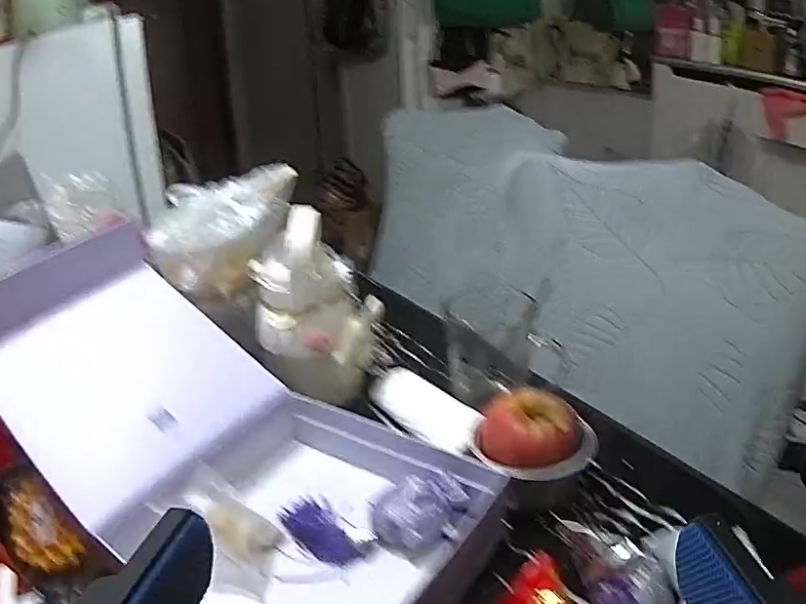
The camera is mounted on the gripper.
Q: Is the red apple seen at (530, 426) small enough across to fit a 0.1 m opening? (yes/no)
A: Yes.
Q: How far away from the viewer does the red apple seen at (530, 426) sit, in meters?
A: It's 0.436 m away.
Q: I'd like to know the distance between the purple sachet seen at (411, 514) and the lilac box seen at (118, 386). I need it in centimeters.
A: Roughly 27.2 cm.
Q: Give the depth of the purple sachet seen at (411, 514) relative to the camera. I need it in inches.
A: About 16.3 in.
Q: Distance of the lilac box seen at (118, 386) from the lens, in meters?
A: The lilac box seen at (118, 386) sits about 0.460 m away.
